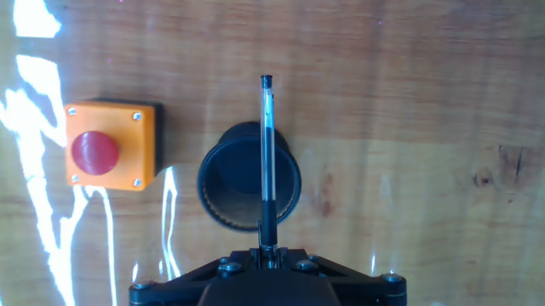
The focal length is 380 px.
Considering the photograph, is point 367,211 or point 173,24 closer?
point 173,24

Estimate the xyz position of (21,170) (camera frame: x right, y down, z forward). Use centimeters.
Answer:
(-27.0, 2.2, 41.1)

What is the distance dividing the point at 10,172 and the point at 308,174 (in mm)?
318

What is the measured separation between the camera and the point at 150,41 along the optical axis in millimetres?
382

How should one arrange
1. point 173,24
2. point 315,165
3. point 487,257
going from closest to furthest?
point 173,24 → point 315,165 → point 487,257

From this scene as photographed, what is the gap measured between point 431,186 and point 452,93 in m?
0.10

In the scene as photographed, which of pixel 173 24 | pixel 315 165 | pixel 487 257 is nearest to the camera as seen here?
pixel 173 24

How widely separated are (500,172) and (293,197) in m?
0.24

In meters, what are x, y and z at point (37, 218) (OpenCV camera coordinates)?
(-0.262, 0.076, 0.425)

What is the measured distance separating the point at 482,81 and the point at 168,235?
37.2 cm

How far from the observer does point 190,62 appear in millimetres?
387

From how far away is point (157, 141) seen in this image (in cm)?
38.5

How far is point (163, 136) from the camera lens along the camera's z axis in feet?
1.32

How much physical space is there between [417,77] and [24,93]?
40.0 centimetres

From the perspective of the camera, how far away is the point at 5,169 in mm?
411

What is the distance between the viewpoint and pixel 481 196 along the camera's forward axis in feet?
1.39

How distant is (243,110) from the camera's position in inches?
15.69

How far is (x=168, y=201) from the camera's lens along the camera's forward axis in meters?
0.42

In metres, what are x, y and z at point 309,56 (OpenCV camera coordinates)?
(0.035, -0.094, 0.386)

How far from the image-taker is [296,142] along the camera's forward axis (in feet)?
1.33

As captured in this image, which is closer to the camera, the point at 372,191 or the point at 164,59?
the point at 164,59

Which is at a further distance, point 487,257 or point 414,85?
point 487,257

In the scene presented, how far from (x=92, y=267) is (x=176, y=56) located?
258mm
